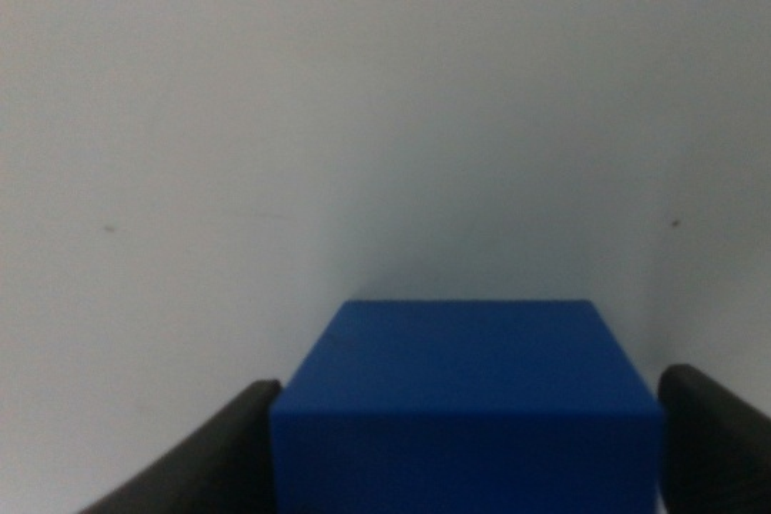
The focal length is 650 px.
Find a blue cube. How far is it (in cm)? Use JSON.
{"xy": [461, 407], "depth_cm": 9.1}
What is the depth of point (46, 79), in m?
0.129
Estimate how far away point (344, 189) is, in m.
0.132
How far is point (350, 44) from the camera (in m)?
0.128
